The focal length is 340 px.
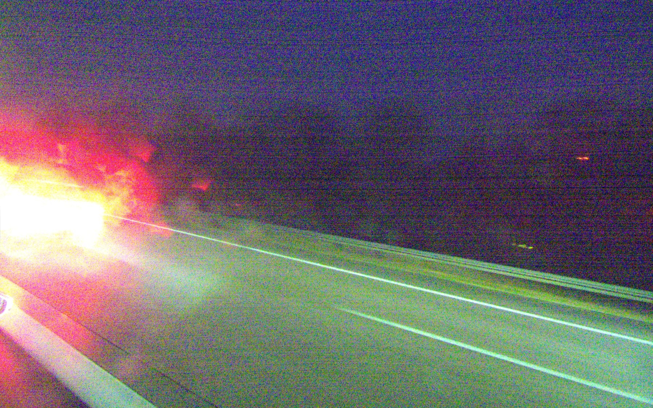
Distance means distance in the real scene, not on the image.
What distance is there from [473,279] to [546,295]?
6.75ft

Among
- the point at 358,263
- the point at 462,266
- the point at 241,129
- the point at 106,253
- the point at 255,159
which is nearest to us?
the point at 106,253

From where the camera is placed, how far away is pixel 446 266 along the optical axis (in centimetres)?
1354

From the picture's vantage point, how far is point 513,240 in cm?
1633

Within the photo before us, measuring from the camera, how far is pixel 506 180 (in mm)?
19159

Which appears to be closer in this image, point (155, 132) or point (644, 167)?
point (644, 167)

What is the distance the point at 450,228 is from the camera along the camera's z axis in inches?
830

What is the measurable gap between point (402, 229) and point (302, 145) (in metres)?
11.9

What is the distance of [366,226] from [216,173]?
14503mm

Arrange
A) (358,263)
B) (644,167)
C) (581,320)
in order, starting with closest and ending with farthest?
(581,320) → (358,263) → (644,167)

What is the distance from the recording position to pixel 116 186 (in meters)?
37.0

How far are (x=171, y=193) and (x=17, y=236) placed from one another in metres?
26.6

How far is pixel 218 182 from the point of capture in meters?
27.1

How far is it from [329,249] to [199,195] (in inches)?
705

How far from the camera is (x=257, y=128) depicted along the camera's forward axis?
26554 mm

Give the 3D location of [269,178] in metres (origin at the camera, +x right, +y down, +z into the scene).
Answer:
(-4.36, -2.45, 24.90)

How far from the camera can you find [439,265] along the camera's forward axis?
537 inches

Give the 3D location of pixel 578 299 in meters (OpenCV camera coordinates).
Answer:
(7.79, 2.57, 10.42)

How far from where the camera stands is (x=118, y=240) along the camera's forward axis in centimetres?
689

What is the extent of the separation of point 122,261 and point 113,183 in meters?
36.0

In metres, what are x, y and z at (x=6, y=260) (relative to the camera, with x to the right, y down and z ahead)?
(-5.45, 0.78, 5.69)

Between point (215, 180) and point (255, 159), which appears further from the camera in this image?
point (215, 180)

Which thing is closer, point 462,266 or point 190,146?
point 462,266
